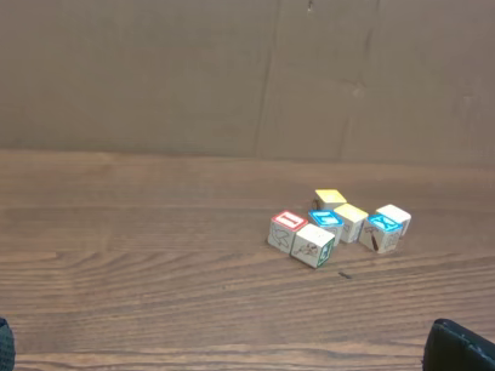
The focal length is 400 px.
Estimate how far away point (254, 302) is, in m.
0.352
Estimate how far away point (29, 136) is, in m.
0.592
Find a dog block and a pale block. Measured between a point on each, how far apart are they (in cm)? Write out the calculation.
Dog block: at (382, 229), depth ~ 42.4 cm
Pale block: at (312, 247), depth ~ 39.4 cm
Gap across the image ~ 8.5 cm
Depth gap = 42.4 - 39.4 = 3.0 cm
Distance = sqrt(gap across the image**2 + depth gap**2) = sqrt(8.5**2 + 3.0**2) = 9.0 cm
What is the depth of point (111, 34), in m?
0.535
